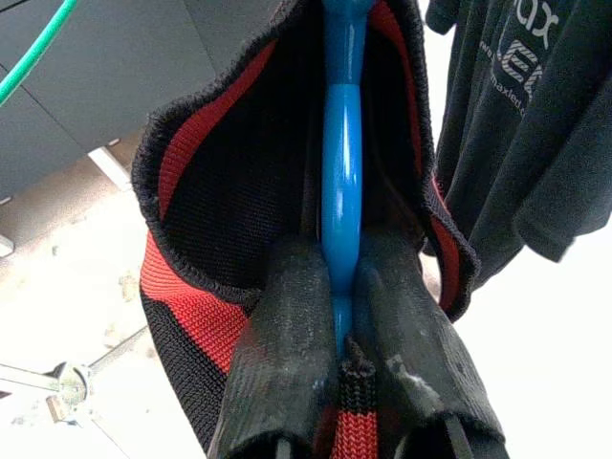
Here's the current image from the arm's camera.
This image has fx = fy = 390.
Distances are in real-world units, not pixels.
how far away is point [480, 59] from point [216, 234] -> about 51.5 centimeters
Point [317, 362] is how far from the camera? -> about 5.5 centimeters
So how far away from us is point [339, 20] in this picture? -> about 7.9 centimeters
